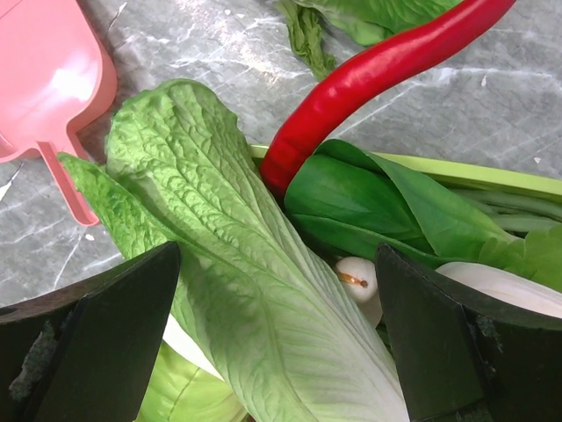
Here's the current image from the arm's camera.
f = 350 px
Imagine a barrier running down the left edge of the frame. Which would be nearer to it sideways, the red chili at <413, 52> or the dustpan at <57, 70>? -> the dustpan
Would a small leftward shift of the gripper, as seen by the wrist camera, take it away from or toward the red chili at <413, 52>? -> away from
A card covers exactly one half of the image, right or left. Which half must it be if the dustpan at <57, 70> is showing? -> right
